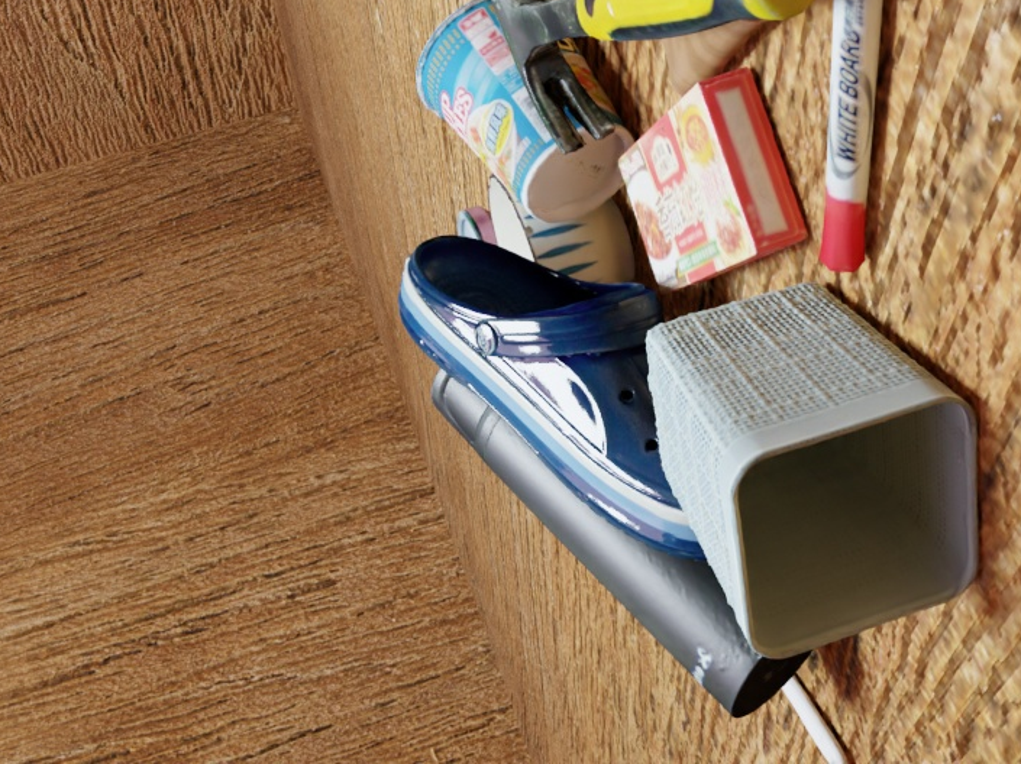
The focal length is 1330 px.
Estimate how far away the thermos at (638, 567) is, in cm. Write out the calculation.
Edges: (434, 377), (778, 694)
Actual size across the view: about 25.0 cm
Apparent size = sqrt((778 - 434)^2 + (694 - 377)^2) = 468 px
Depth = focal length * actual size / apparent size = 1330 * 25.0 / 468 = 71.0 cm
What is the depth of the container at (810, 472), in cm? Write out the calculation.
Edges: (762, 294), (881, 624)
Actual size across the view: about 13.3 cm
Apparent size = sqrt((881 - 762)^2 + (624 - 294)^2) = 351 px
Depth = focal length * actual size / apparent size = 1330 * 13.3 / 351 = 50.4 cm
